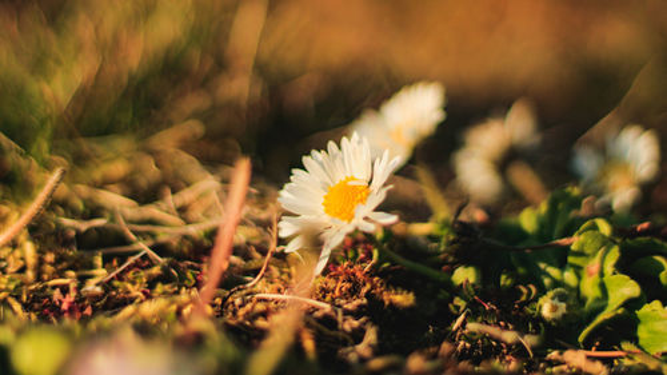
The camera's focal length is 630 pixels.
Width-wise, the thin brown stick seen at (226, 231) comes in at 2 mm.
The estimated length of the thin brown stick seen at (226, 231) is 25 mm.
